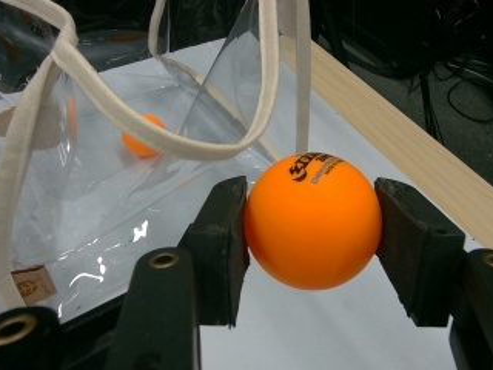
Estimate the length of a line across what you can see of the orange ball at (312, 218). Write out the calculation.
Physical span ~ 3.7 cm
Endpoints: (312, 153), (312, 289)
Span in the image = 289 - 153 = 136 px
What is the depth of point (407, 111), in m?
1.44
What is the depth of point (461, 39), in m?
1.64
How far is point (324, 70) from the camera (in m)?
0.49
